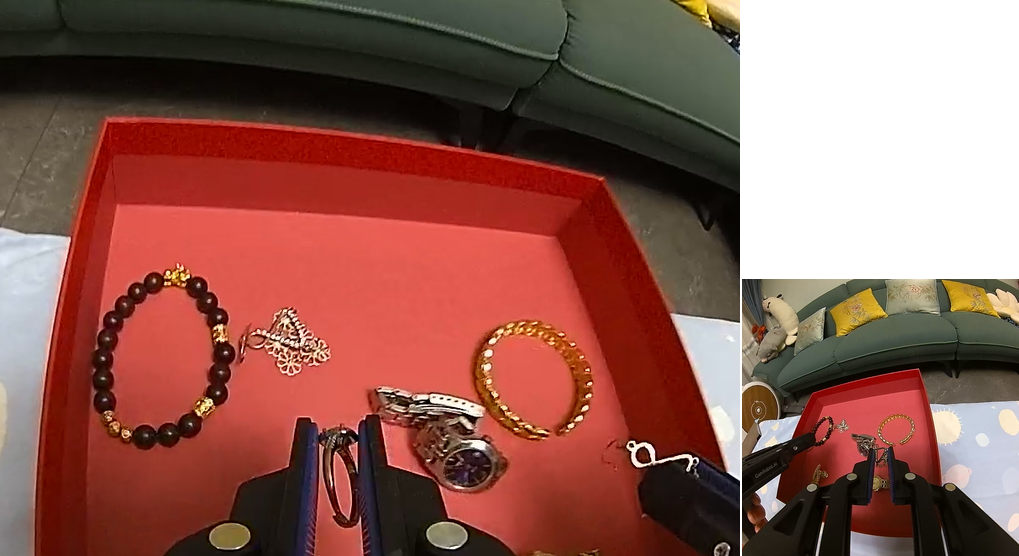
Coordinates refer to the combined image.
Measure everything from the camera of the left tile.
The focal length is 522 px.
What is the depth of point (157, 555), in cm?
14.7
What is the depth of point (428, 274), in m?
0.24
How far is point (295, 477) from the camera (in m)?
0.10
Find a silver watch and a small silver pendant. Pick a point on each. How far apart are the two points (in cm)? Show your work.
Silver watch: pixel (454, 440), depth ≈ 18.0 cm
Small silver pendant: pixel (294, 343), depth ≈ 20.1 cm
Gap in the image plane ≈ 6.8 cm
Depth gap = 20.1 - 18.0 = 2.1 cm
Total distance = √(gap in the image plane² + depth gap²) = √(6.8² + 2.1²) = 7.1 cm
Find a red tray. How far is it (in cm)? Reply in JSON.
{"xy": [340, 138], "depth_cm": 20.4}
